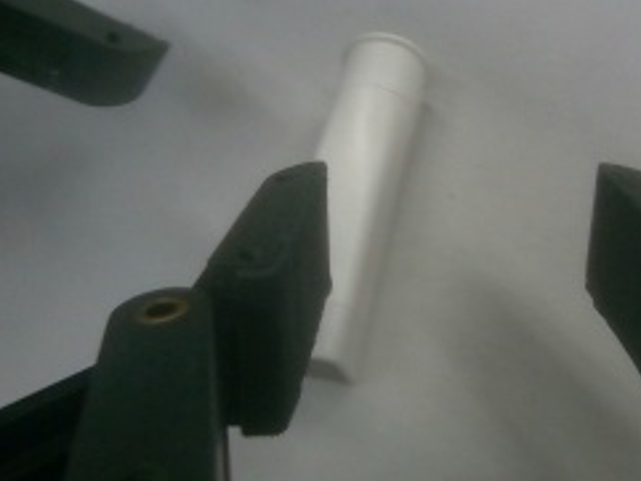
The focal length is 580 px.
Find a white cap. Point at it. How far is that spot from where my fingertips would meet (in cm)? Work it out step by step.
Where the fingertips would meet: pixel (454, 209), depth ≈ 11.2 cm
White cap: pixel (389, 65), depth ≈ 15.8 cm
Ahead = object depth - fingertip depth = 15.8 - 11.2 = 4.6 cm
Right of the fingertips ≈ -1.4 cm
Down from the fingertips ≈ -3.6 cm
Total distance = √(ahead² + right² + down²) = √(4.6² + (-1.4)² + (-3.6)²) = 6.0 cm
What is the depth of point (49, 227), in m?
0.170
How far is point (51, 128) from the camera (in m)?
0.193
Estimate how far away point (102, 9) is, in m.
0.230
